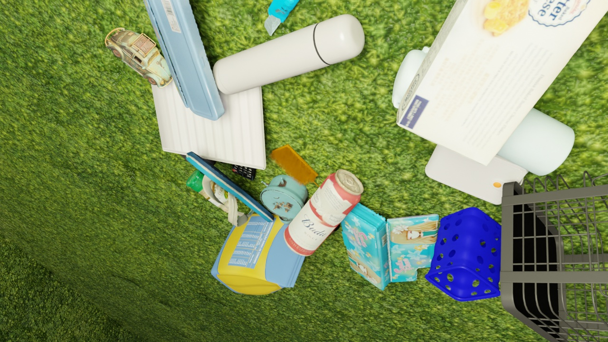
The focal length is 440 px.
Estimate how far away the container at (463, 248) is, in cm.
68.3
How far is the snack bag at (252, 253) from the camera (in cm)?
91.4
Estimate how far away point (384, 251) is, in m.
0.79
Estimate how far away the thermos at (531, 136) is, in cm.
50.5
